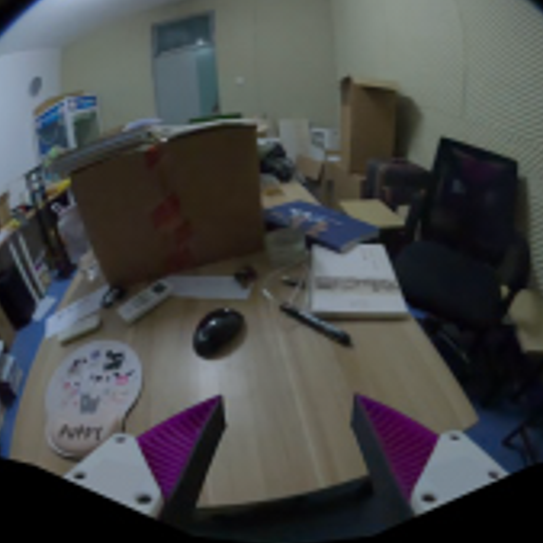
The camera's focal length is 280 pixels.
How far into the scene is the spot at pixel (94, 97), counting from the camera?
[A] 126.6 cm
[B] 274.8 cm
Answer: [B]
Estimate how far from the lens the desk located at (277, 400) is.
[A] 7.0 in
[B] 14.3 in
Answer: [B]
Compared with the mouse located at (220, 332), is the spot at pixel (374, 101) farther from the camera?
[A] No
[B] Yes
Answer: [B]
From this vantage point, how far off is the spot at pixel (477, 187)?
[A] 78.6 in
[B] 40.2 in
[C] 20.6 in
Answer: [B]
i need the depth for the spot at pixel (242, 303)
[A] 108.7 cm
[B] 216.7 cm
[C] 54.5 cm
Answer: [C]
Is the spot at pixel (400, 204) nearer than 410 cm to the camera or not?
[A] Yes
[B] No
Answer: [A]
